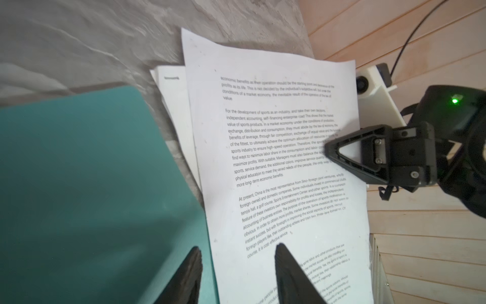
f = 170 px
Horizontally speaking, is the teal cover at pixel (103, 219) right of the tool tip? No.
